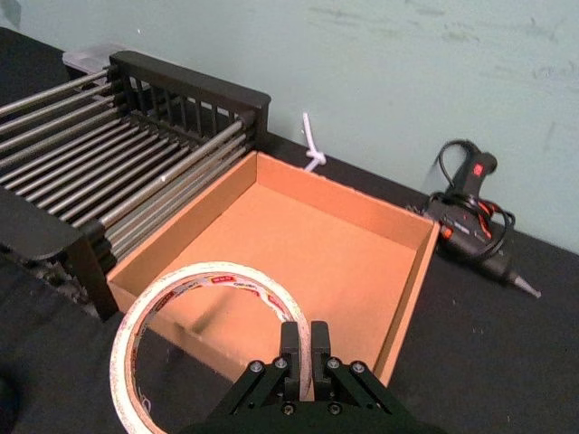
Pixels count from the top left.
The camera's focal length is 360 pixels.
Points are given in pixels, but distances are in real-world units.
Could you work out the distance between pixel <517, 337> and pixel <318, 225>? A rough figure will do.
approx 20 centimeters

What's the camera's distance to pixel <280, 227>? A rough figure will do.
Looks like 36 centimeters.

the depth at pixel <120, 261>? A rough figure will do.
It's 26 centimeters away.

